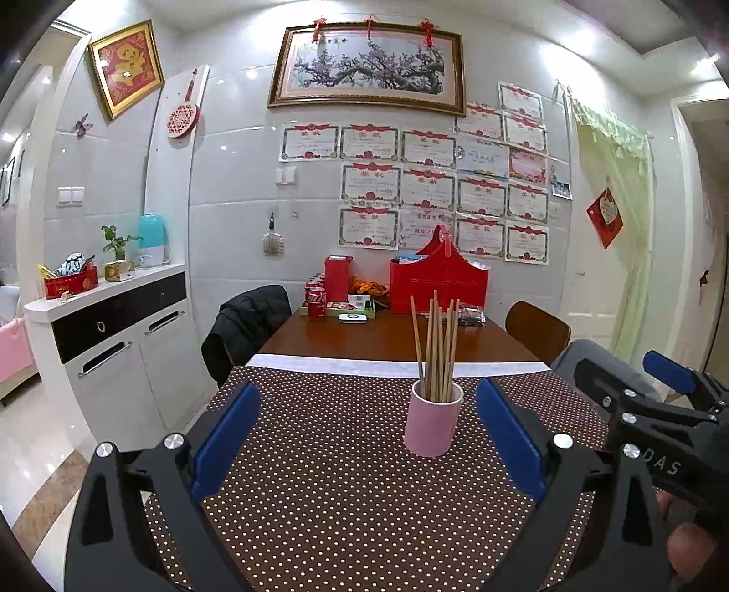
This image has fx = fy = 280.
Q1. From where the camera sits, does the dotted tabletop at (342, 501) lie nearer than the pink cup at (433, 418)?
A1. yes

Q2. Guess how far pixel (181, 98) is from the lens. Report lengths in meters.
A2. Maybe 1.005 m.

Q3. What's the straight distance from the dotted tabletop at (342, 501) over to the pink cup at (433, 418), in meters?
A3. Just about 0.175 m.

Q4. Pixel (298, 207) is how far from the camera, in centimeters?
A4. Depth: 122.9 cm.

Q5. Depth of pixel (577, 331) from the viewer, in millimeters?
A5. Somewhere near 1505 mm.

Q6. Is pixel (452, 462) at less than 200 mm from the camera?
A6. no

